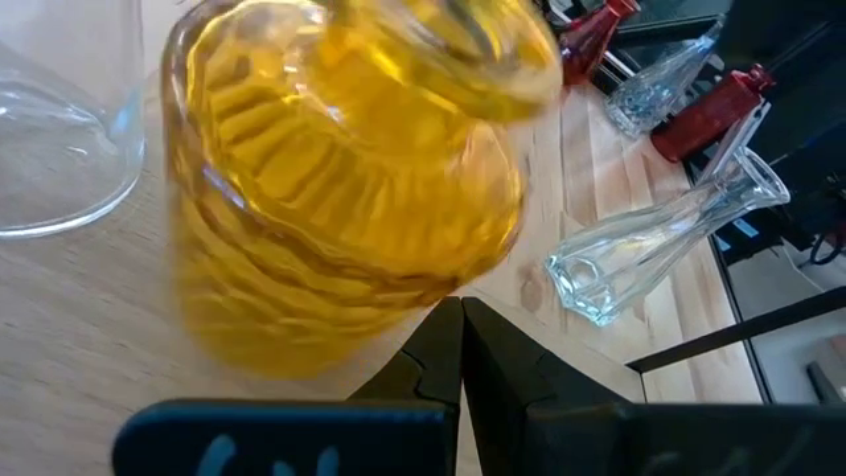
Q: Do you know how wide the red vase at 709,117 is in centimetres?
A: 5cm
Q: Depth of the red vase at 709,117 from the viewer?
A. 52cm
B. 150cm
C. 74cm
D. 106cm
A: A
